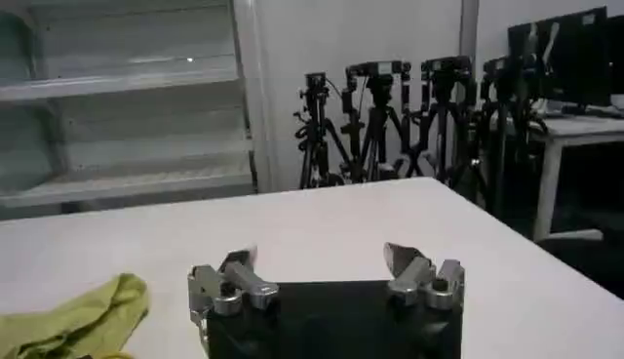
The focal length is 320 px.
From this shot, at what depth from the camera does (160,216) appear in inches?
26.50

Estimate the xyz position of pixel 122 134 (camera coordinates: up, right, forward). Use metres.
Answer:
(0.237, -0.890, 1.474)

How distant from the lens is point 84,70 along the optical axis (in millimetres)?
1415

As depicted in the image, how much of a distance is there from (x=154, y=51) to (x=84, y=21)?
29.8 centimetres

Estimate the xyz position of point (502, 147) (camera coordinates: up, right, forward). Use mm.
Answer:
(155, 764, 1313)

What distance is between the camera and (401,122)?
140.1 cm

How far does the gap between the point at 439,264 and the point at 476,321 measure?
10.6cm

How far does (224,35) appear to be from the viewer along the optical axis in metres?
1.442

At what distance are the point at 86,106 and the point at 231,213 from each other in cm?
122.4

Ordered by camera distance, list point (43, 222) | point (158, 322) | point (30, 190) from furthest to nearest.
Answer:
point (30, 190) > point (43, 222) > point (158, 322)

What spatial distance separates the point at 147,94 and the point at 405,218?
4.415 feet

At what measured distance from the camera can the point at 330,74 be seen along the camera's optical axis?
65.39 inches

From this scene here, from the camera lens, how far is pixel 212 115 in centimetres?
148.8

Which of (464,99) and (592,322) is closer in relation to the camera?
(592,322)

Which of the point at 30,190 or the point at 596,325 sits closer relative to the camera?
the point at 596,325

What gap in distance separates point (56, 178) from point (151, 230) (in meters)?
1.115

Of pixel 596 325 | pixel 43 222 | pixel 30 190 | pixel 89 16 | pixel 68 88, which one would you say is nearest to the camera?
pixel 596 325

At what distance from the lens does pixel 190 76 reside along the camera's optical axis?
3.542 feet

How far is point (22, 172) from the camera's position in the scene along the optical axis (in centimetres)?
127.2

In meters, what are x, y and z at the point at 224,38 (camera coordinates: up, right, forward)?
(0.661, -0.411, 1.446)

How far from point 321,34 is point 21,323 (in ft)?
5.181

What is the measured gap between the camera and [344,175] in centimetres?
130.5

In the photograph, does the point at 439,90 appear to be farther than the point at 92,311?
Yes
